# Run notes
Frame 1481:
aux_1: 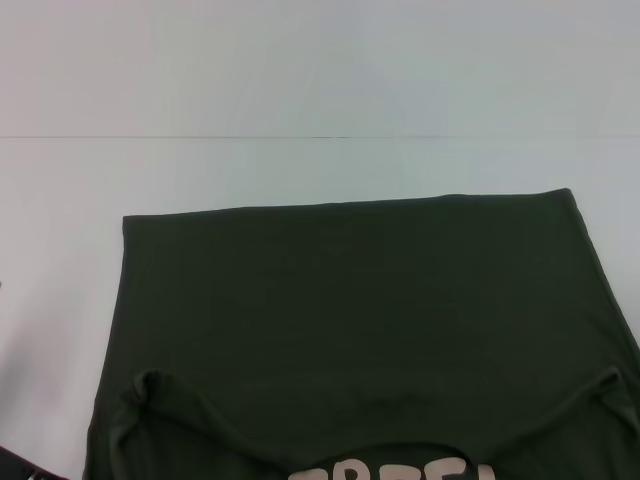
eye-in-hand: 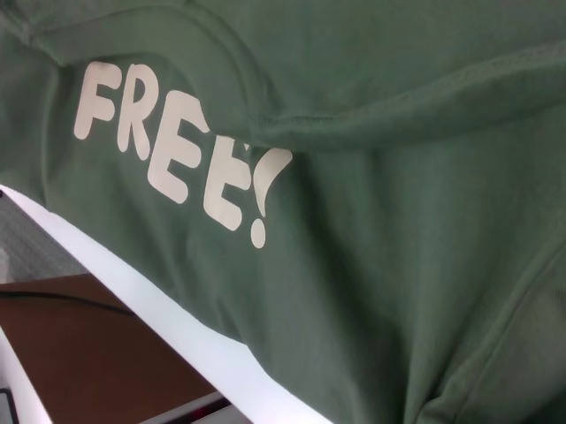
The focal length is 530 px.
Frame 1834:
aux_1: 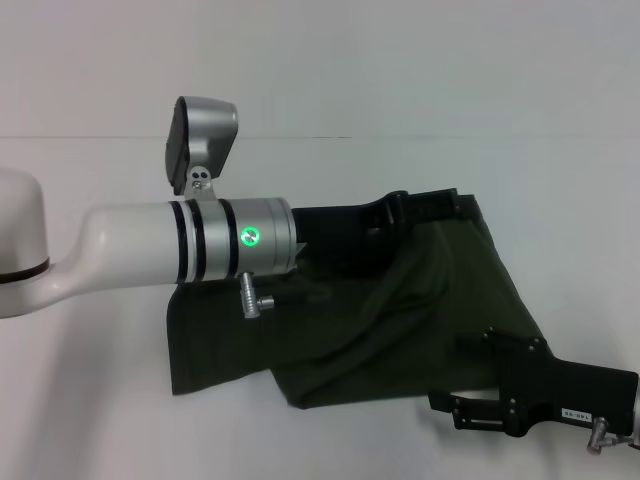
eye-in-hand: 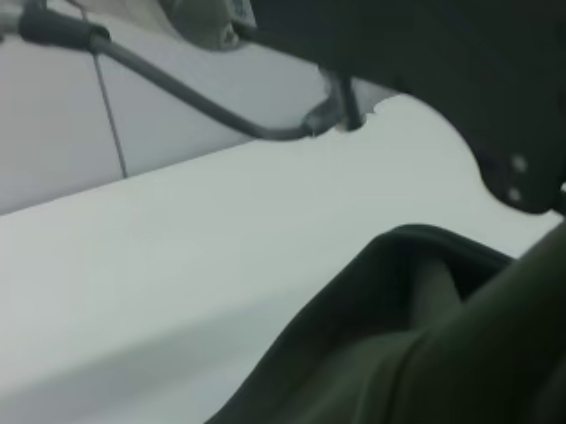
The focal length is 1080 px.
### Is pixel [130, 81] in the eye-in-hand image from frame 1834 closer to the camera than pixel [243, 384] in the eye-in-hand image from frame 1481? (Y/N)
N

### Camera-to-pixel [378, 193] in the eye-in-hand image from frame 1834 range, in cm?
Roughly 70.2 cm

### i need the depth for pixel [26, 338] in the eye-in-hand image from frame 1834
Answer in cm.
Roughly 57.9 cm

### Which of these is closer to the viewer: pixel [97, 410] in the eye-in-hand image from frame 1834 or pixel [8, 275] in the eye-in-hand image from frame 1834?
Pixel [97, 410] in the eye-in-hand image from frame 1834

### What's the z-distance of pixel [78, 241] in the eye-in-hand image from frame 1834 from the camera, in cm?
Roughly 72.1 cm

